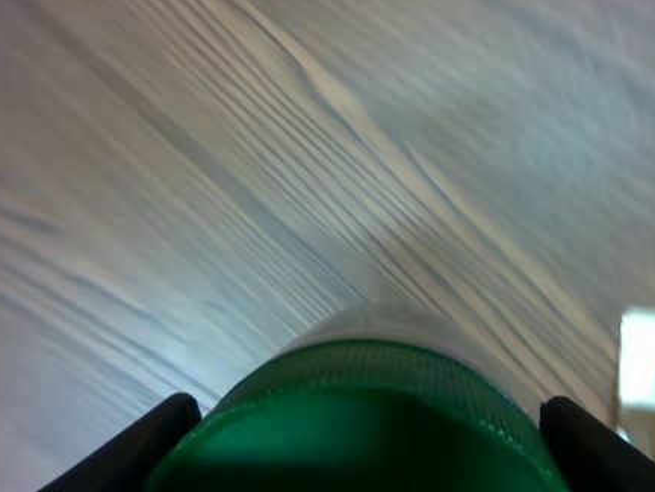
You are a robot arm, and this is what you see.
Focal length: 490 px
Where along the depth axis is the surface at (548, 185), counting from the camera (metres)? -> 0.223 m
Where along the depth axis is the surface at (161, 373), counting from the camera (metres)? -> 0.289 m
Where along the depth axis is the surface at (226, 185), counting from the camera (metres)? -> 0.260 m
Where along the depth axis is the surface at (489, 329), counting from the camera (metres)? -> 0.241 m
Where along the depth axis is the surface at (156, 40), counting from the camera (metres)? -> 0.255 m
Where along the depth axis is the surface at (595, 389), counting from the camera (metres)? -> 0.234 m
